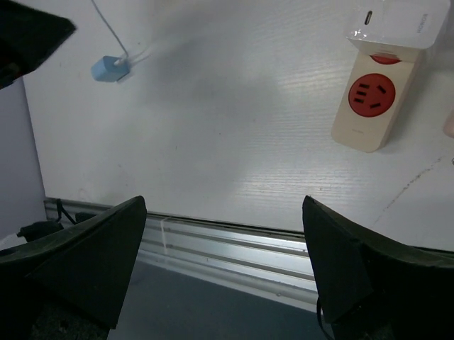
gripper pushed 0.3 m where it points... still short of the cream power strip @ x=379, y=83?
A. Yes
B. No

B.

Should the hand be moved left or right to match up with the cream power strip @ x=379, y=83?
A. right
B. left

A.

